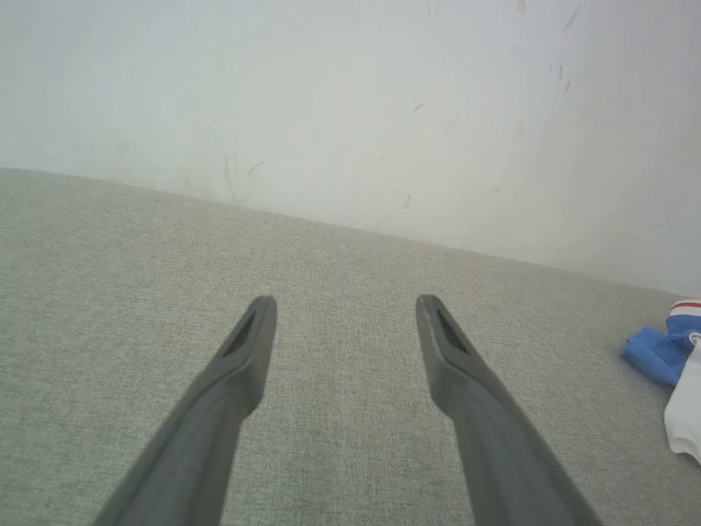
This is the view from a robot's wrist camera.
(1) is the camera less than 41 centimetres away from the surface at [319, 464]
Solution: yes
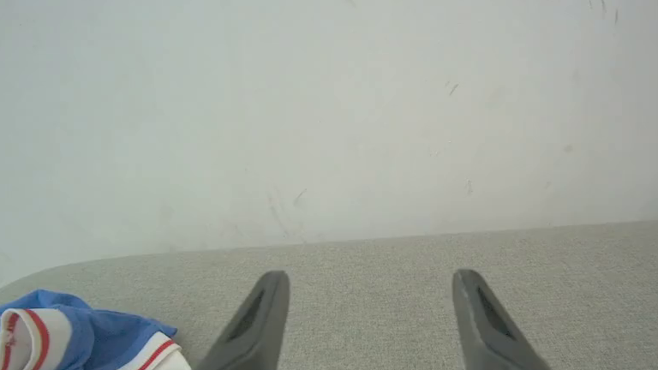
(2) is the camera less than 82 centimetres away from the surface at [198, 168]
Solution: yes
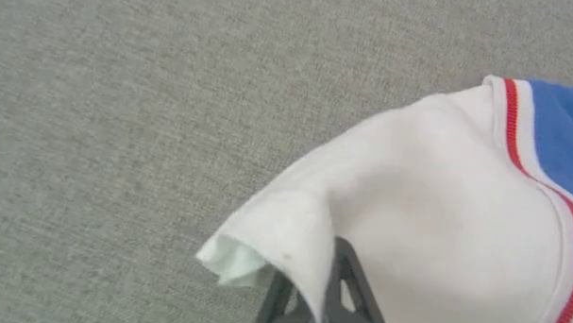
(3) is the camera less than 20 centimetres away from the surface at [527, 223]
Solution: yes
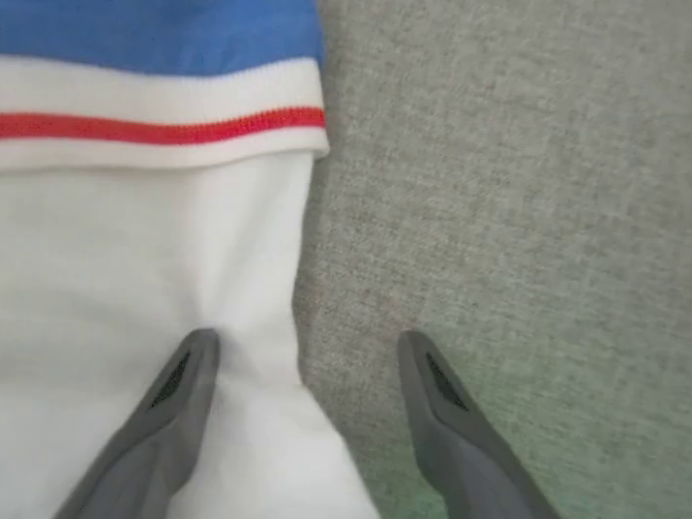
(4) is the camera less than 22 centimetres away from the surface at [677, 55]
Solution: yes
